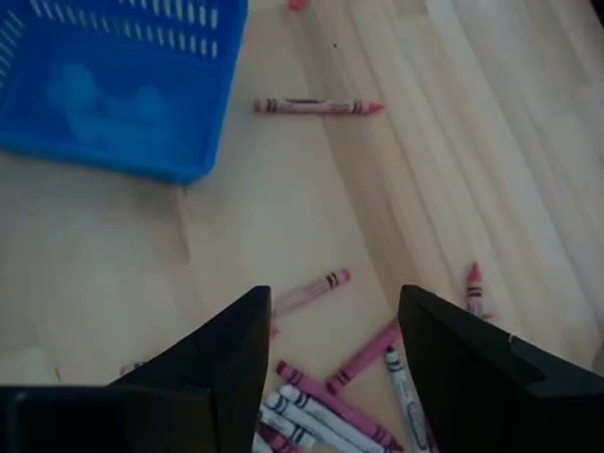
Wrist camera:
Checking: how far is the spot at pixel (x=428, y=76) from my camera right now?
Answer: About 31.1 cm
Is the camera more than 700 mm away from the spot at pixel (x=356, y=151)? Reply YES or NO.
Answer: NO
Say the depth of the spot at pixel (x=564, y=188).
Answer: About 31.1 cm
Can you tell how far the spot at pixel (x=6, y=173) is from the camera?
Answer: About 24.4 cm
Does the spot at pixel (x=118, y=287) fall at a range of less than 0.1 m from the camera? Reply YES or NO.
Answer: NO
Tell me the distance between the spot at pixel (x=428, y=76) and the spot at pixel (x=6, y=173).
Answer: About 29.4 cm
